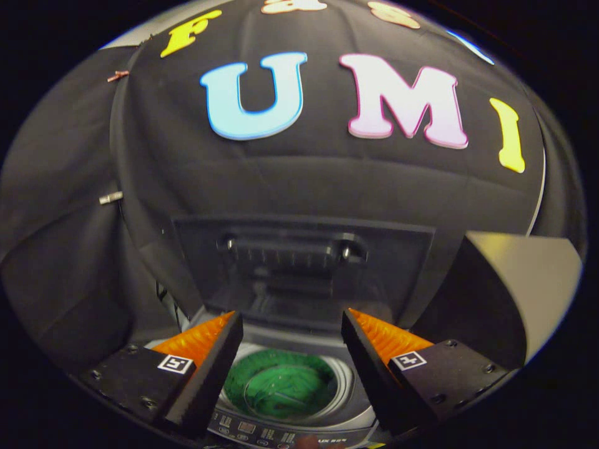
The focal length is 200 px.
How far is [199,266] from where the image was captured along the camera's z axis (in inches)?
11.11

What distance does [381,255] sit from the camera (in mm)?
220

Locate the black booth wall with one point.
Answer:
(75, 249)

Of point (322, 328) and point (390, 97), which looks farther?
point (390, 97)

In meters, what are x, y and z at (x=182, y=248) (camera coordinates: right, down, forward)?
(-0.177, 0.040, 0.272)

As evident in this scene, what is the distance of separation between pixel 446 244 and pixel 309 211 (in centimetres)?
47.1

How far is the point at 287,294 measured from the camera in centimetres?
27.5

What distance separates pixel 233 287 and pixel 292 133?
444 mm

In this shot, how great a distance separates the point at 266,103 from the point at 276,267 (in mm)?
493

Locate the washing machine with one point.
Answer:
(287,431)

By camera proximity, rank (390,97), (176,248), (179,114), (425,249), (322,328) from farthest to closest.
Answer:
(176,248), (179,114), (390,97), (322,328), (425,249)

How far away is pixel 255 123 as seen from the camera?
49.0cm

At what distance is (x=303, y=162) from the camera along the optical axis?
1.716ft

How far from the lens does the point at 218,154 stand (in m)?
0.545

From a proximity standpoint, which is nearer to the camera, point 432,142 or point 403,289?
point 403,289

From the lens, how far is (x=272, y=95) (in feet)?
1.459

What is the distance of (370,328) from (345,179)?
47.5 centimetres

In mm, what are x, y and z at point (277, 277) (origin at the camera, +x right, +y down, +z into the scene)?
(-29, 79, 258)

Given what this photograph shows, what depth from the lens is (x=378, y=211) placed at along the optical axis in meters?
0.546
